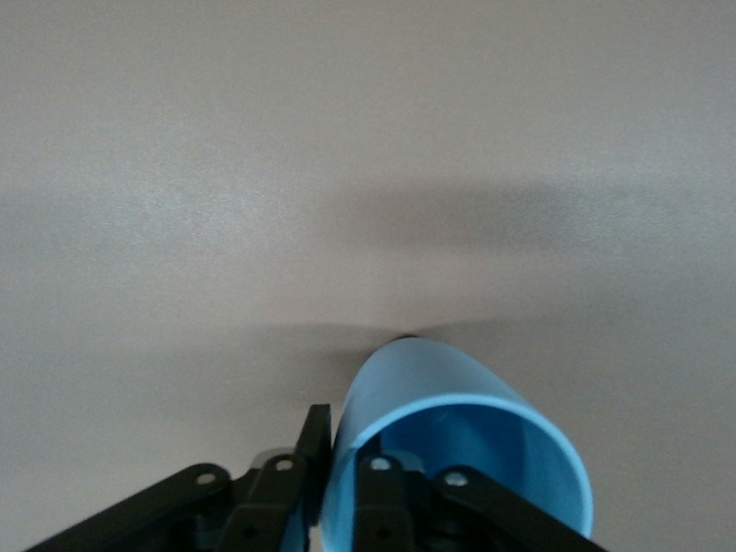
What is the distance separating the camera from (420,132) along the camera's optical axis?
0.203 meters

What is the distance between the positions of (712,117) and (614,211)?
0.060 metres

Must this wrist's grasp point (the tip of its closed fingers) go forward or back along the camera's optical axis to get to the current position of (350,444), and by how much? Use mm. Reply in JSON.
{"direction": "back", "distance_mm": 40}

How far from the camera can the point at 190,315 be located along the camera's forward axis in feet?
0.698

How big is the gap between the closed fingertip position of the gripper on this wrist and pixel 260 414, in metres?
0.072

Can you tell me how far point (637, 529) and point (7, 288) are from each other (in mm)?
340

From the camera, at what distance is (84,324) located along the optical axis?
212 millimetres

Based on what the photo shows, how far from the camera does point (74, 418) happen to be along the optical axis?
0.219 meters

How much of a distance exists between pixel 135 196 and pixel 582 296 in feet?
0.711

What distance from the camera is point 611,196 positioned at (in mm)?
209

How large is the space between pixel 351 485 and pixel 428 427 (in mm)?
89

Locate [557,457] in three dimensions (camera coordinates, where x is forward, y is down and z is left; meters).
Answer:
(0.145, 0.058, -0.061)

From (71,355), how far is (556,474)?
0.219m

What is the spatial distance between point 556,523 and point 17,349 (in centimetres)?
24.2

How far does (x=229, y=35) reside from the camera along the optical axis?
195mm

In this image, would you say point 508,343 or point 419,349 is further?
point 508,343

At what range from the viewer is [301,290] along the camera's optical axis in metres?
0.212

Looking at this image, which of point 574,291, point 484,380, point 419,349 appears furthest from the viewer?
point 574,291

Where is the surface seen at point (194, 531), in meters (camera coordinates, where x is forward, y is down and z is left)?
(0.107, 0.061, 0.043)

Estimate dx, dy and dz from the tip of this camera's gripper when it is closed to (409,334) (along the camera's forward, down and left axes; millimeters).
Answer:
(52, -37, -29)

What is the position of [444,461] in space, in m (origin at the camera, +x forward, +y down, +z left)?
(0.197, 0.080, -0.032)

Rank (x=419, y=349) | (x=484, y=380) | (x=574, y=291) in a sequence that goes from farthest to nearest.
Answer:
(x=574, y=291), (x=419, y=349), (x=484, y=380)

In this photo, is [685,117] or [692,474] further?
[692,474]

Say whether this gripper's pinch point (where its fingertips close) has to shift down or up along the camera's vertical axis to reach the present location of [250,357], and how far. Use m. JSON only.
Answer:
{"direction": "up", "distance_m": 0.025}

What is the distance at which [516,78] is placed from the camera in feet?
0.657

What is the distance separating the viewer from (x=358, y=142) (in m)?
0.203

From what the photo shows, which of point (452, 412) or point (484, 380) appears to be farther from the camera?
point (452, 412)
